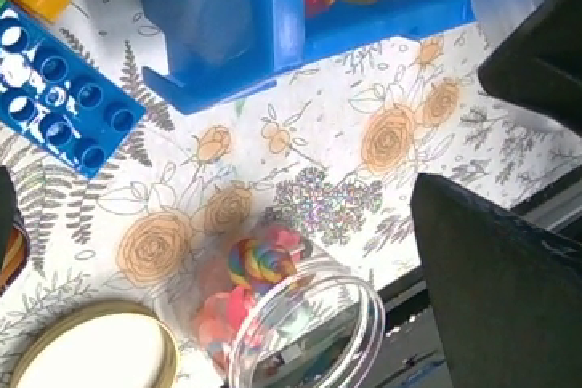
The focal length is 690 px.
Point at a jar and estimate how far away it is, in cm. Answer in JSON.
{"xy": [281, 315], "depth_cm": 32.4}
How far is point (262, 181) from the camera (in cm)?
35.1
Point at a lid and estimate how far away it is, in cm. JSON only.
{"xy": [92, 379], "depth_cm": 33.6}
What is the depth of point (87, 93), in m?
0.228
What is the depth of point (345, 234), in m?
0.400
